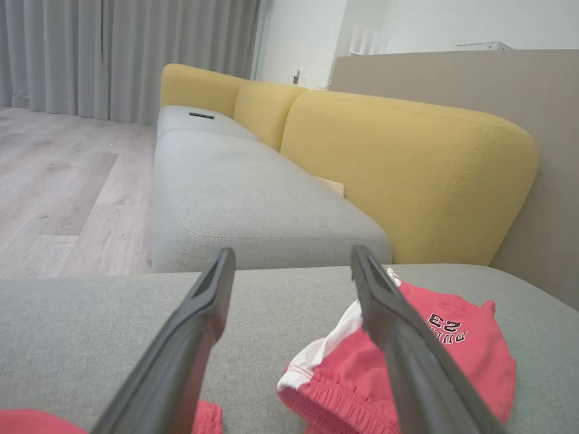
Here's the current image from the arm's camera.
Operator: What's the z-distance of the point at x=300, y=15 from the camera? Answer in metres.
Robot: approximately 2.27 metres
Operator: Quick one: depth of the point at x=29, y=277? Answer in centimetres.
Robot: approximately 80 centimetres
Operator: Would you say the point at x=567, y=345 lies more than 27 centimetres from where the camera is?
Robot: yep
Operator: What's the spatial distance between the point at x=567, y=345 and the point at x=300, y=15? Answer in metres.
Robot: approximately 2.56 metres
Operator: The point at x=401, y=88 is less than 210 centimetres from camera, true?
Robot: yep
